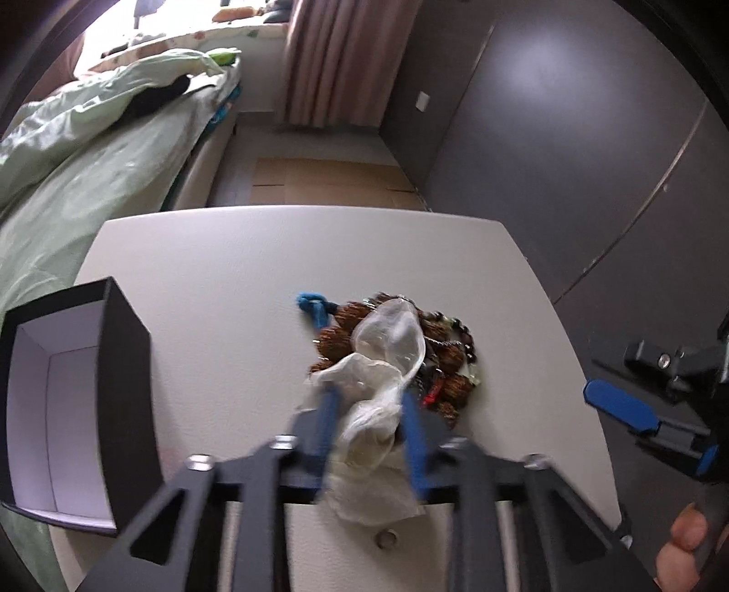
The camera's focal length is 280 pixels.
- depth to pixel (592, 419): 7 in
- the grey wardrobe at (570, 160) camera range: 17 in
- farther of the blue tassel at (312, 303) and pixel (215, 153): pixel (215, 153)
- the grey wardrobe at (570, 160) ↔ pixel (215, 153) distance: 40 in
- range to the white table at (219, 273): 7 in
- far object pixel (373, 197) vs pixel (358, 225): pixel (373, 197)
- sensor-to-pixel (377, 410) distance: 4 in
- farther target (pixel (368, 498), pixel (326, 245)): pixel (326, 245)
